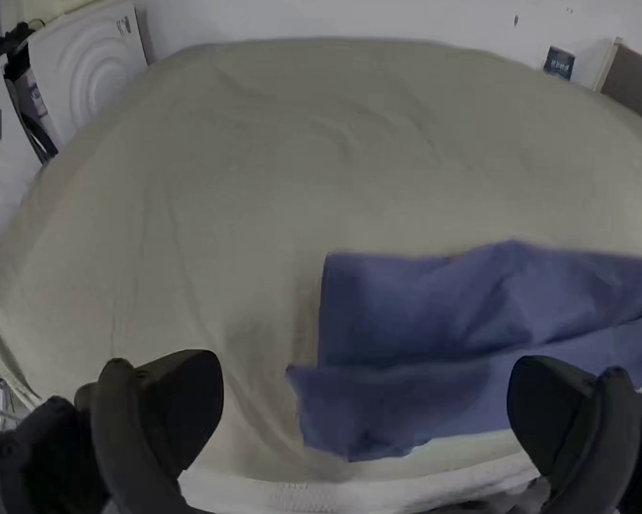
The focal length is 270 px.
> Find the depth of the surface at <141, 271>. [centimeters]
24.1cm
> The surface at <510, 30> — depth, in centimeters?
63.8cm
> The surface at <308, 46> closer than 200cm to the lens? True or false?
true
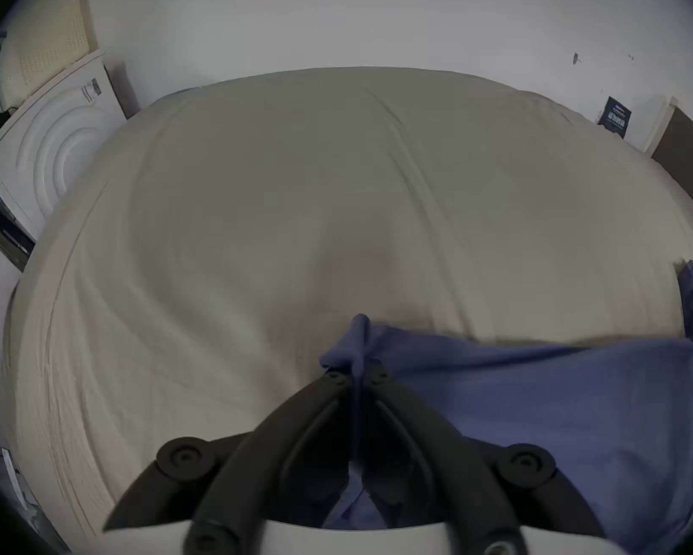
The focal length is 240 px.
> Find the depth of the surface at <174, 284>. [centimeters]
15.5cm
> The surface at <399, 397> — depth, in centimeters?
7.9cm
> The surface at <462, 101> closer than 50cm to the lens? True or false?
true
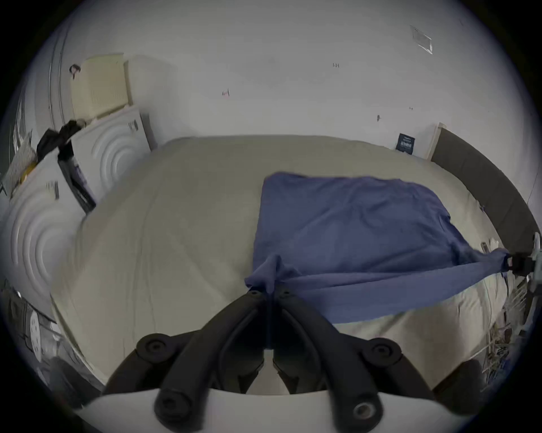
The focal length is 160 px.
> Find the depth of the surface at <256, 157>. [centimeters]
58.0cm
> The surface at <173, 114> — depth, in centimeters?
81.1cm
> The surface at <393, 175> closer than 80cm to the lens? True or false?
true
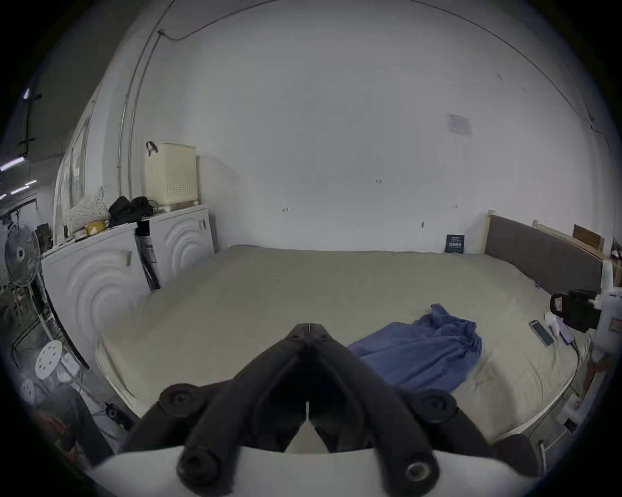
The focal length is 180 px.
> Find the depth of the surface at <182, 275>. [centimeters]
84.4cm
> The surface at <235, 162> — depth, in centimeters?
121.6cm
> The surface at <409, 161> closer than 40cm to the lens? True or false?
false
